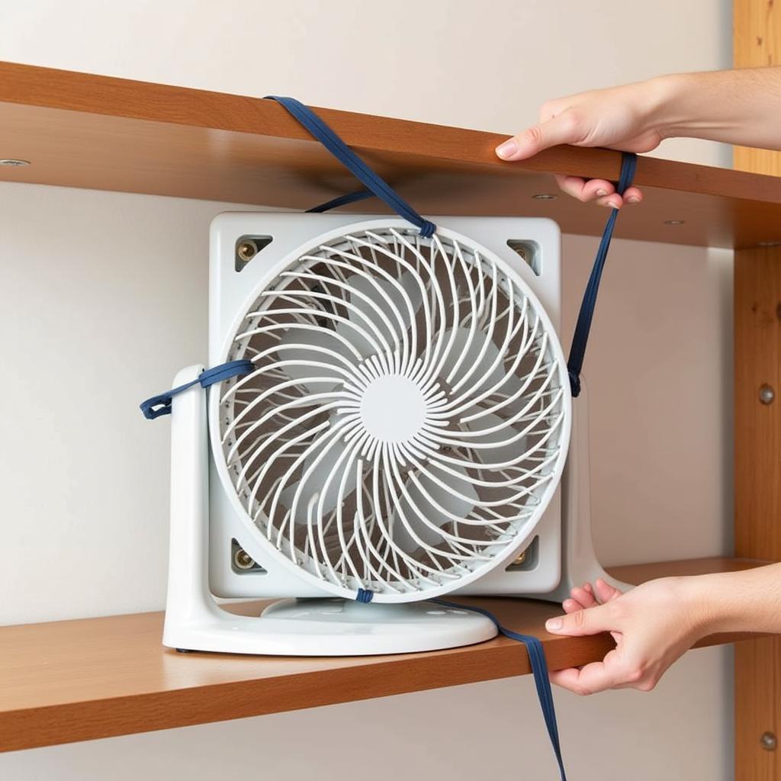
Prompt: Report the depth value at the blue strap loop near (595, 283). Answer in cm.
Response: Roughly 143.2cm.

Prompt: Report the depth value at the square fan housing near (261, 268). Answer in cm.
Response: Roughly 133.9cm.

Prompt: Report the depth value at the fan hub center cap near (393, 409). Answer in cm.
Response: Roughly 130.9cm.

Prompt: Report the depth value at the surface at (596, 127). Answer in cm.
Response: Roughly 134.8cm.

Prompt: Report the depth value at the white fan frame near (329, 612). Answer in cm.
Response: Roughly 136.9cm.

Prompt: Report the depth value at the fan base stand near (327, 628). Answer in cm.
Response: Roughly 131.4cm.

